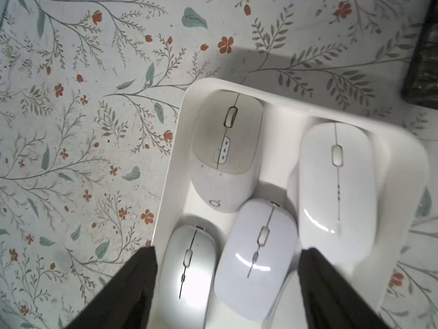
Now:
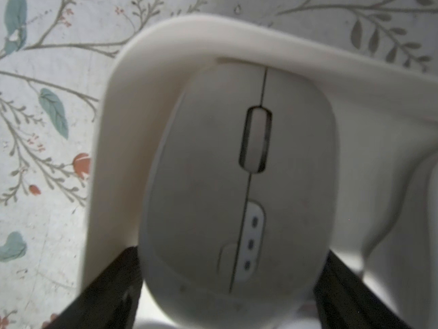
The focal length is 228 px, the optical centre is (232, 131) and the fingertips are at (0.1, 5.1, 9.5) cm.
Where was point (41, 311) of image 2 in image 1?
[141, 207]
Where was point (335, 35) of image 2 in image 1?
[272, 79]
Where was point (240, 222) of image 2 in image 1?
[221, 143]
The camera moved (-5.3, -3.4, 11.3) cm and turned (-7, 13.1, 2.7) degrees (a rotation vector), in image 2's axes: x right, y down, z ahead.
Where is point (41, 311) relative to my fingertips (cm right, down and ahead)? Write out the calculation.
Same point in image 1: (141, 207)
Lens distortion: small
Without the rotation = (141, 207) rotated by (7, -13.1, -2.7) degrees = (82, 190)
Parallax in y = 190 − 311 = -121 px
Pixels from centre = 190 − 131 = 59 px
Depth = (focal length × move down − pixels from centre × move ahead) ÷ parallax = (228 × (-3.4) − 59 × 11.3) ÷ (-121) = (-775.2 − 666.7) ÷ (-121) = -1441.9 ÷ (-121) = 11.9 cm
Right of the camera ≈ -10.0 cm
Down from the camera ≈ 8.8 cm
Offset = (right, down, depth) − fingertips = (-10.0, 8.8, 11.9) − (0.1, 5.1, 9.5) = (-10.1, 3.7, 2.4) cm
Between the fingers? no
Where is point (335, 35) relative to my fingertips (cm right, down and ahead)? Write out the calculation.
Same point in image 1: (272, 79)
Lens distortion: small
Without the rotation = (272, 79) rotated by (7, -13.1, -2.7) degrees = (217, 49)
Parallax in x = 217 − 335 = -118 px
Pixels from centre = 217 − 232 = -15 px
Depth = (focal length × move right − pixels from centre × move ahead) ÷ parallax = (228 × (-5.3) − (-15) × 11.3) ÷ (-118) = (-1208.4 − (-169.5)) ÷ (-118) = -1038.9 ÷ (-118) = 8.8 cm
Right of the camera ≈ 4.0 cm
Down from the camera ≈ -3.5 cm
Offset = (right, down, depth) − fingertips = (4.0, -3.5, 8.8) − (0.1, 5.1, 9.5) = (3.9, -8.6, -0.7) cm
Between the fingers? no
